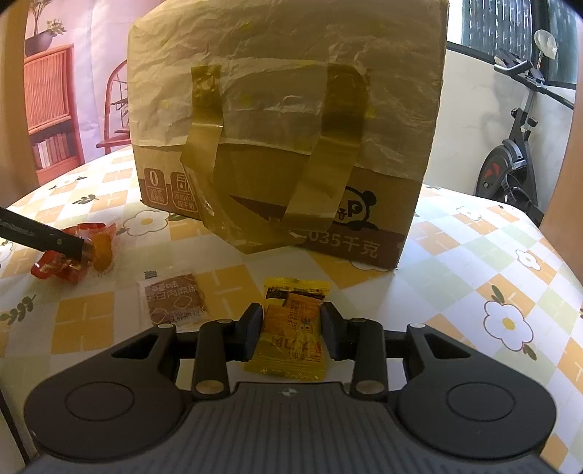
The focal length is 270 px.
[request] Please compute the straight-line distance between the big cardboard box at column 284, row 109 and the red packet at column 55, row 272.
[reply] approximately 24.0 cm
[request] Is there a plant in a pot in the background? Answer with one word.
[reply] Yes
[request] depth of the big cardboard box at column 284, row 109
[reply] approximately 17.7 cm
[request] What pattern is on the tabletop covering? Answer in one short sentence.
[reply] It has a checked pattern with white flowers.
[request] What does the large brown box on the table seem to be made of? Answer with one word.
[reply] Cardboard
